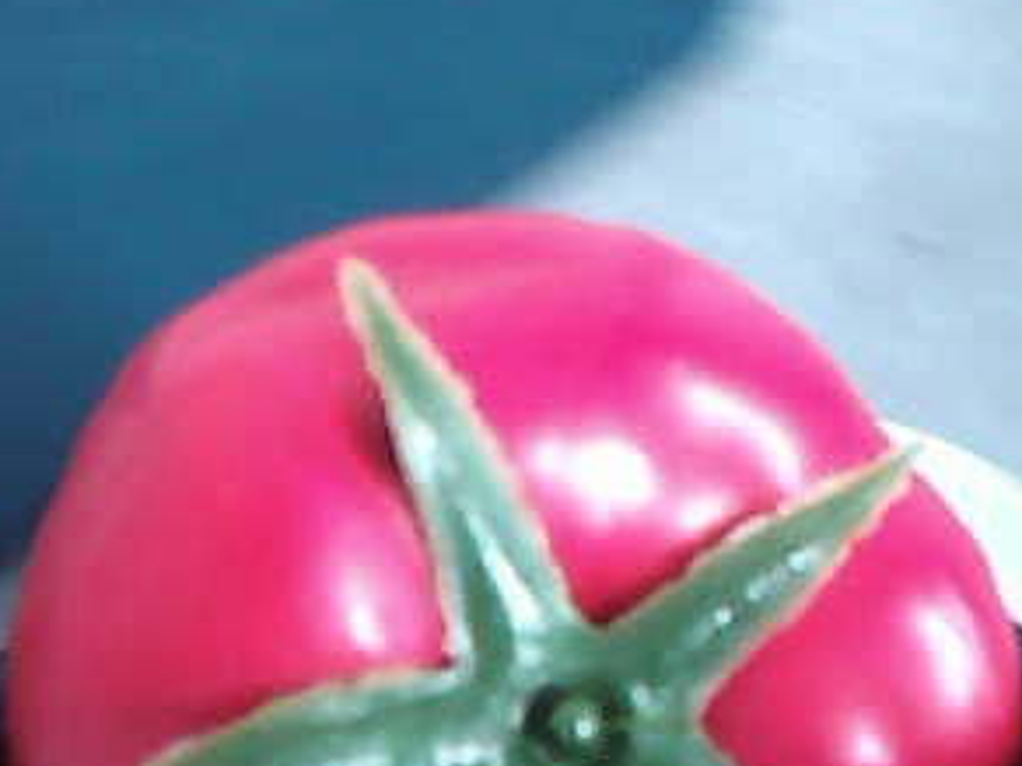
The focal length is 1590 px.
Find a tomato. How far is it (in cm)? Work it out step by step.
Pixel: (236, 557)
Opposite edges: (12, 669), (1020, 669)
Size in pixels = 1020 - 12 = 1008 px
True size ~ 6.8 cm
Distance from the camera = focal length * true size / size in pixels = 1590 * 6.8 / 1008 = 10.7 cm
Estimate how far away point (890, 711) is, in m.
0.105
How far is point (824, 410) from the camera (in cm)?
11.6
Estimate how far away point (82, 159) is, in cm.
37.1
